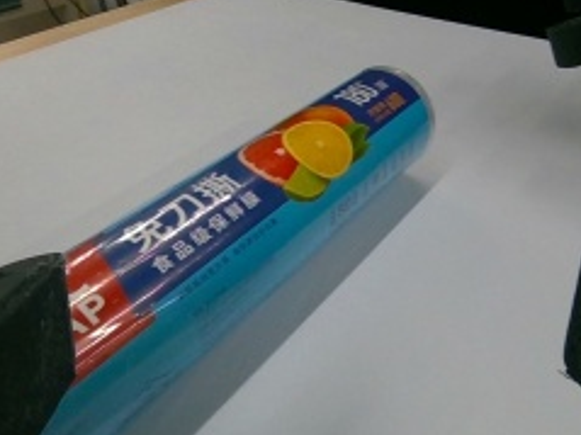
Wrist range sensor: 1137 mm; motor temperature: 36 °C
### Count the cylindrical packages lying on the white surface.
There is one cylindrical package.

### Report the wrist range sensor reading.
1137 mm

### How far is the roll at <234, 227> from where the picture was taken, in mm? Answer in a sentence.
The picture puts the roll at <234, 227> at a depth of 188 mm.

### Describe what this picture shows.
A shiny blue cylindrical package with Chinese text and pictures of citrus fruit lies on a white surface, with dark gripper fingers at the edges of the view.

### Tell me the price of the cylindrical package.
Can't tell from the photo.

